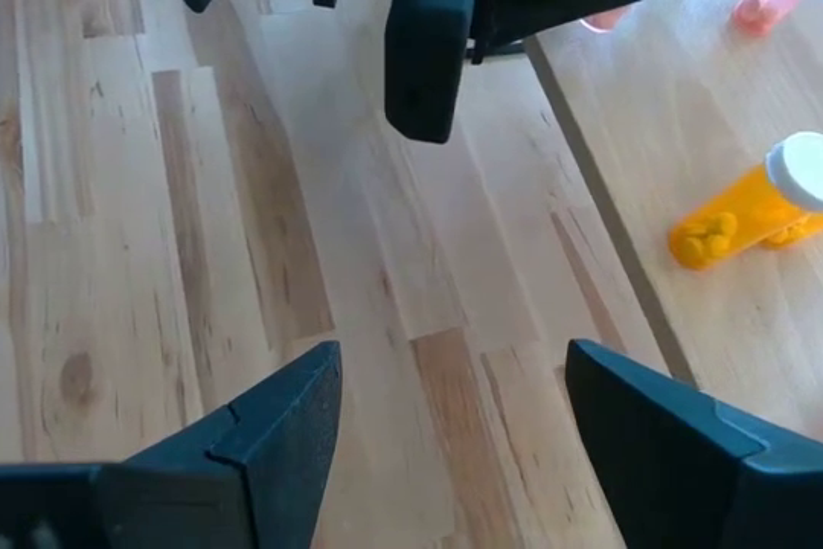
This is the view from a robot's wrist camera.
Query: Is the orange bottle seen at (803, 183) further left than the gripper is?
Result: No.
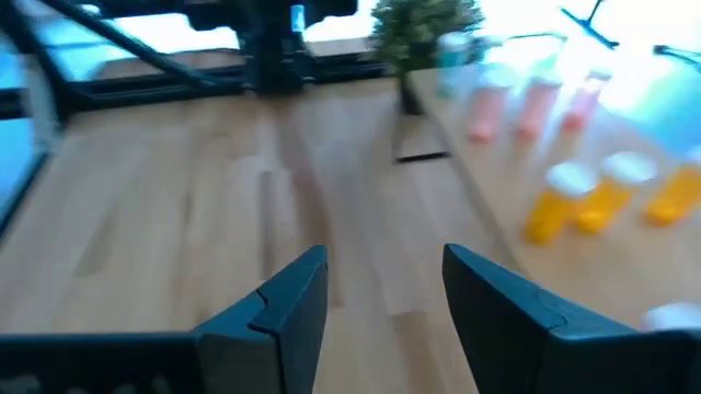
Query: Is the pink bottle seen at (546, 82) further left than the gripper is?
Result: No.
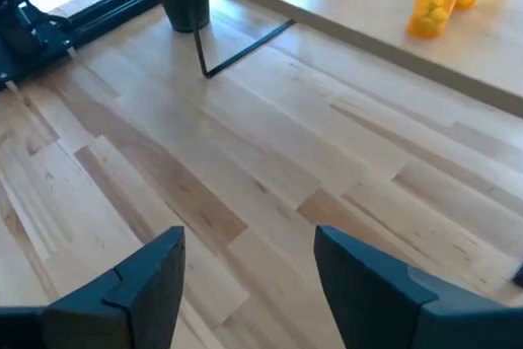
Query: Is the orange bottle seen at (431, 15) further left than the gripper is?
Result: No.
